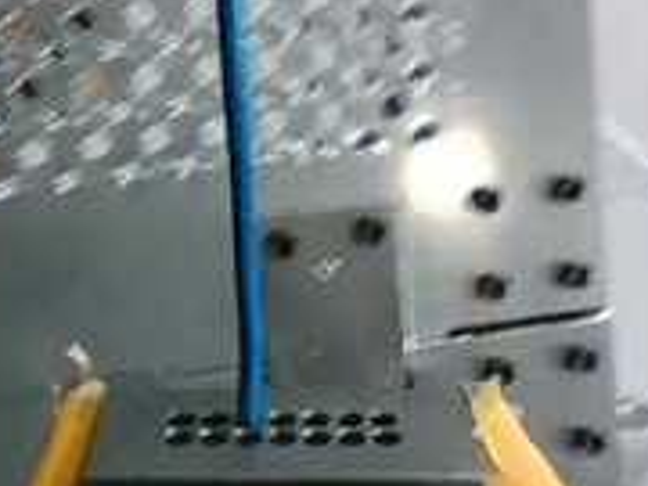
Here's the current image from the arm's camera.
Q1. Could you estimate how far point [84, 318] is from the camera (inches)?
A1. It's about 13.9 inches away.

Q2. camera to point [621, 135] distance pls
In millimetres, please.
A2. Around 403 millimetres.

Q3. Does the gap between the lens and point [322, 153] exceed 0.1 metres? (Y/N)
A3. Y

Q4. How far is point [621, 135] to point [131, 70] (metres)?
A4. That's roughly 0.179 metres.

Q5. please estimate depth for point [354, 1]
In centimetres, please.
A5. Point [354, 1] sits about 36.1 centimetres away.

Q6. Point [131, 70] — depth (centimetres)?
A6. That's 35.0 centimetres.

